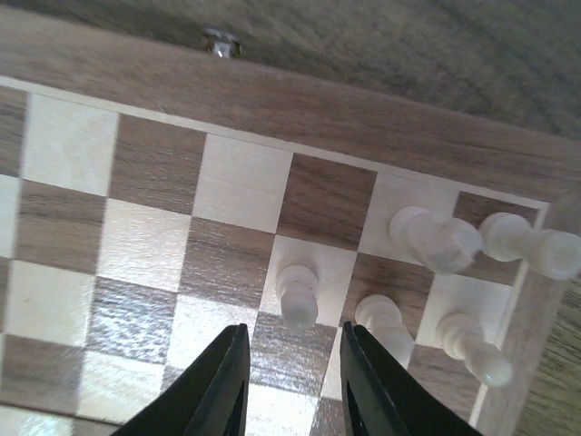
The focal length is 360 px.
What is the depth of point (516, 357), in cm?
13.7
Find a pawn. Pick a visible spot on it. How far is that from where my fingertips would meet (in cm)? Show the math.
Where the fingertips would meet: pixel (294, 345), depth ≈ 9.5 cm
Pawn: pixel (458, 331), depth ≈ 12.7 cm
Ahead = object depth - fingertip depth = 12.7 - 9.5 = 3.2 cm
Right of the fingertips ≈ 6.0 cm
Down from the fingertips ≈ 0.7 cm
Straight-line distance = √(ahead² + right² + down²) = √(3.2² + 6.0² + 0.7²) = 6.8 cm
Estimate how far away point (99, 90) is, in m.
0.120
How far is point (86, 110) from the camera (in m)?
0.121
